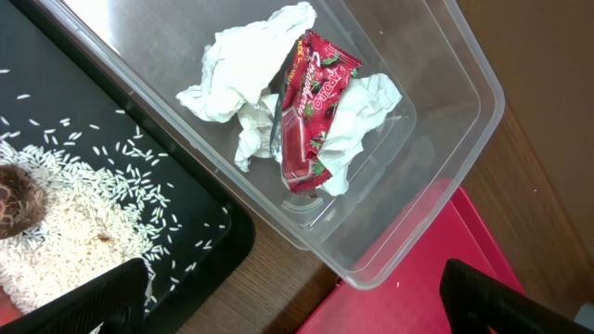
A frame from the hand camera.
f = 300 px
(1) is the gripper right of the black tray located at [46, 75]
Solution: yes
(2) is the gripper right of the red wrapper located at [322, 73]
Solution: no
(3) What vertical correction in the tool frame aligns the tool tip with the black tray in centimeters? Round it. Use signs: + is up.
Solution: +4
(4) How far in the gripper's pointing direction does the red wrapper lie beyond the fingertips in centimeters? Round it.
Solution: 18
(5) Still short of the black tray after the jaws advance 30 centimetres straight ahead?
Solution: no
